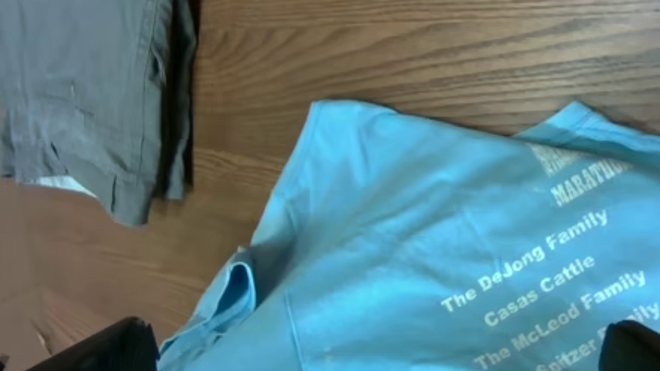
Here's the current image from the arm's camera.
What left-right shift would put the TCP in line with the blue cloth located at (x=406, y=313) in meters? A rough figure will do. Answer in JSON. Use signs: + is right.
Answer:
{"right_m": 0.02}
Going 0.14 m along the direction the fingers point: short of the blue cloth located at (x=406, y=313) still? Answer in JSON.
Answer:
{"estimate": true}
